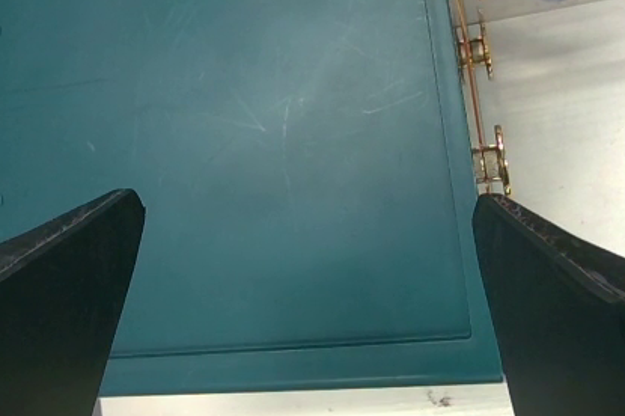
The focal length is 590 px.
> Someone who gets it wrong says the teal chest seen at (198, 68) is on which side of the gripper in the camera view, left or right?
right
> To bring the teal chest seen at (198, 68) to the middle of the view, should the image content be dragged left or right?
right
